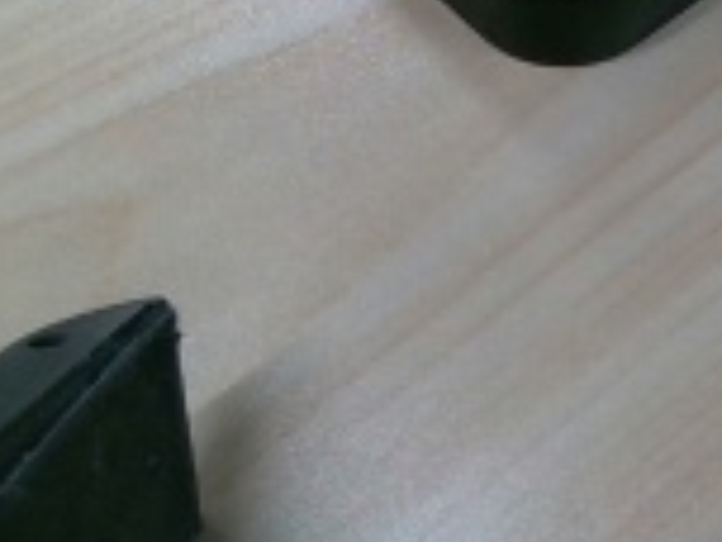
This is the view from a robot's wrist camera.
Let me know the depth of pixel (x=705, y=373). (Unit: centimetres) approximately 9.9 cm
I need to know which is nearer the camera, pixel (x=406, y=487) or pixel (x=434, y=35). pixel (x=406, y=487)
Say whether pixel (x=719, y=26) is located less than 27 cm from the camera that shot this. yes
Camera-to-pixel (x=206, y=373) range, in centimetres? approximately 11.0 cm
